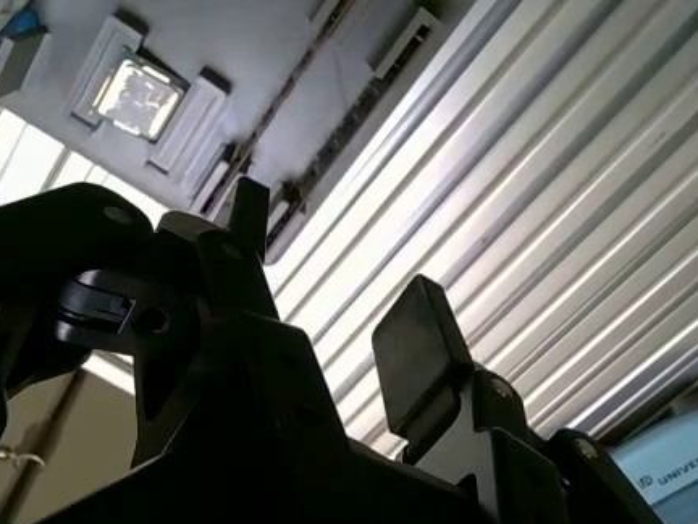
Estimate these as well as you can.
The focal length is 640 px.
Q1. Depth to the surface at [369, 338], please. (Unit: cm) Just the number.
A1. 39.3

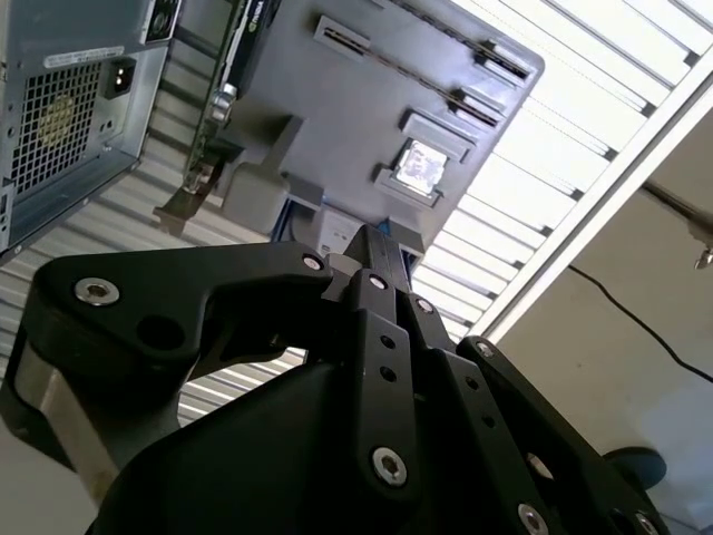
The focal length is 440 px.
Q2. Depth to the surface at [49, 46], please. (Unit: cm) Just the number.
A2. 18.5

